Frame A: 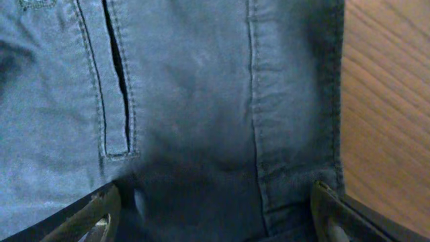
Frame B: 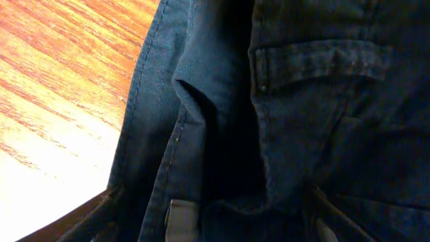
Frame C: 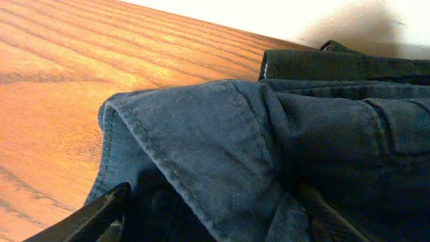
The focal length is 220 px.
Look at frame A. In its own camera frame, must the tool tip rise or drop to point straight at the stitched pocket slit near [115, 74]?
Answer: Up
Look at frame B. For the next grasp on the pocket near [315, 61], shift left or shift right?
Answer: Right
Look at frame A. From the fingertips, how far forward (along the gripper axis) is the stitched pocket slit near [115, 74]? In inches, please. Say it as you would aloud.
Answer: One inch
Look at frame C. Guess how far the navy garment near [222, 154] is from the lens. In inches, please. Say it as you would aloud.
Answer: Three inches
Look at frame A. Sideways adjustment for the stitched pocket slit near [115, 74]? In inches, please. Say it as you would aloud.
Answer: Two inches to the left
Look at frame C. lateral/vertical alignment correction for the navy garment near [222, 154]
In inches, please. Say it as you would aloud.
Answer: Zero inches to the right, one inch up
